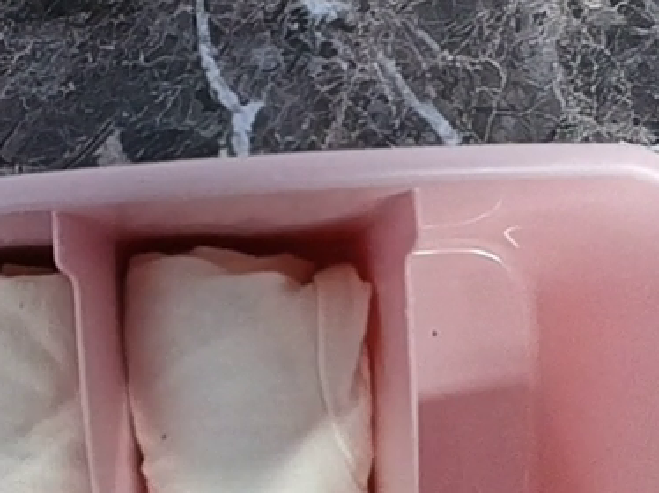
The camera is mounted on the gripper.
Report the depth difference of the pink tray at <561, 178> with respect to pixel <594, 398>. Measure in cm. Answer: -4.5 centimeters
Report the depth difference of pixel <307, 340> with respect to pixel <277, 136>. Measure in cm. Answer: -5.6 centimeters
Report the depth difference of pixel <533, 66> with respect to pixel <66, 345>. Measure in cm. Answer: 7.4 centimeters
